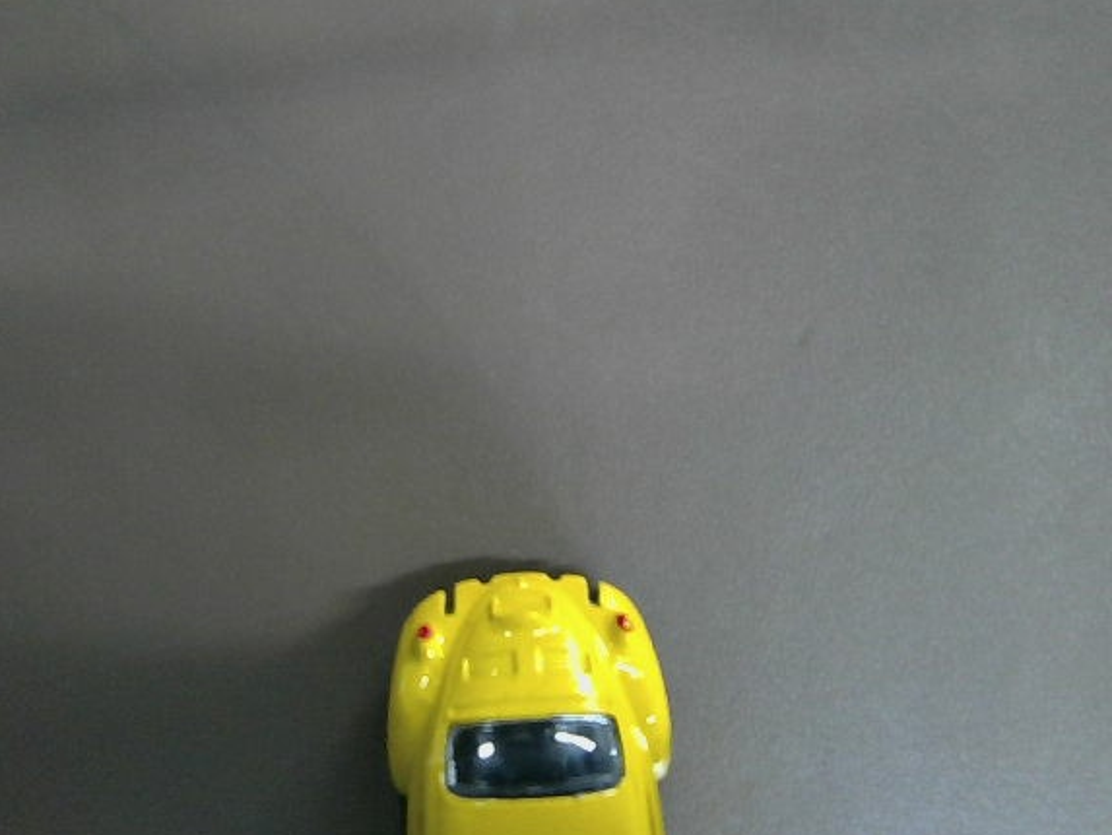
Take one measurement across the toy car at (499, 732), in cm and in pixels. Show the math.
Physical size ≈ 4.6 cm
Edges: (389, 732), (670, 732)
Size in the image = 670 - 389 = 281 px
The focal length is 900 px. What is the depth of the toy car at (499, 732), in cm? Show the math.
Depth = focal length * physical size / size in the image = 900 * 4.6 / 281 = 14.7 cm
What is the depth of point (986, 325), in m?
0.16
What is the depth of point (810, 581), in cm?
16.5
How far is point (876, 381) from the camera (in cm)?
16.1
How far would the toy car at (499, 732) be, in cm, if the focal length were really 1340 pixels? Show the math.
Depth = focal length * physical size / size in the image = 1340 * 4.6 / 281 = 21.9 cm
